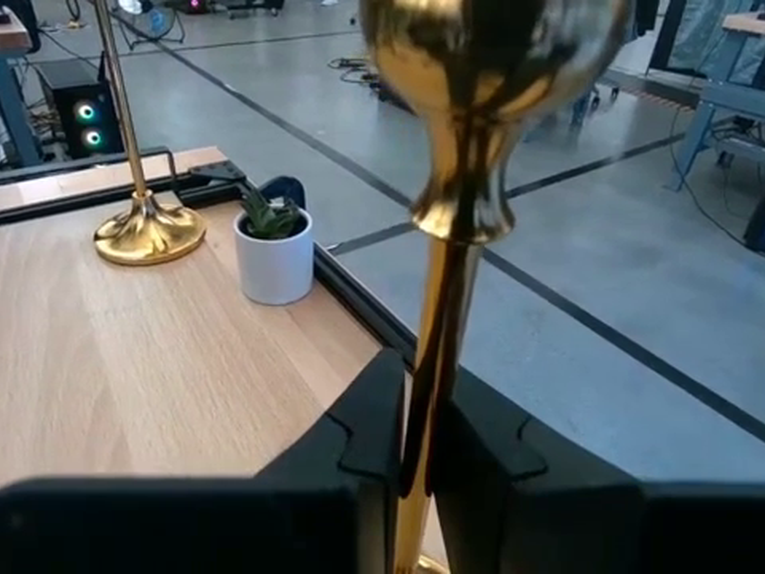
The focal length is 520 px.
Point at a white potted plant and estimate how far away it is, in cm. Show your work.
Location: (271, 222)
Endpoints: (236, 246), (313, 240)
Apparent span = √((313 - 236)² + (246 - 240)²) = 77 px
Actual span ≈ 7.2 cm
Depth = focal length × actual span / apparent span = 520 × 7.2 / 77 = 48.6 cm
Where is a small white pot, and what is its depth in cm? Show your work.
Location: (276, 262)
Endpoints: (238, 259), (312, 255)
Apparent span = √((312 - 238)² + (259 - 255)²) = 74 px
Actual span ≈ 7.0 cm
Depth = focal length × actual span / apparent span = 520 × 7.0 / 74 = 49.2 cm
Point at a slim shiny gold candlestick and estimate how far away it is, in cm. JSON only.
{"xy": [485, 61], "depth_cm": 5.3}
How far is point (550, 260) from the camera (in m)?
2.178
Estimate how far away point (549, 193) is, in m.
2.679
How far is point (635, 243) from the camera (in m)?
2.314
